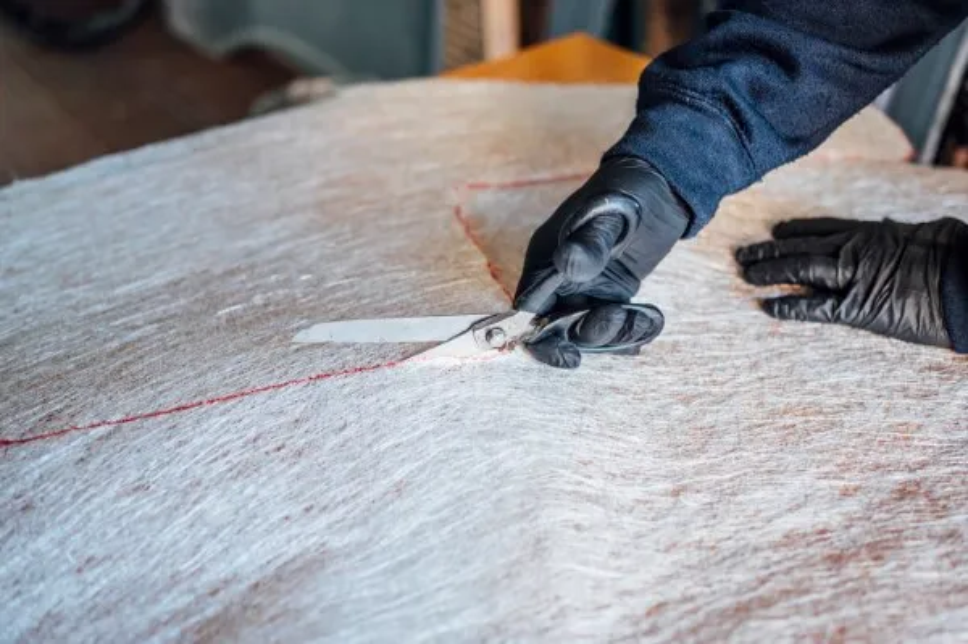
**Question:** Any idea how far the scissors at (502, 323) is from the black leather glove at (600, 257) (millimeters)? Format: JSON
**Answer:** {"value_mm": 83}

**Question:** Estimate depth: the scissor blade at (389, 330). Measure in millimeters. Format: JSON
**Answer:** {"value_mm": 1016}

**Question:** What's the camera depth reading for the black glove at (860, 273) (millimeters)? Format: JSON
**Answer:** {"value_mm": 1083}

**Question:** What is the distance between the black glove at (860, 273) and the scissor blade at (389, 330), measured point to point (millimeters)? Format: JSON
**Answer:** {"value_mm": 340}

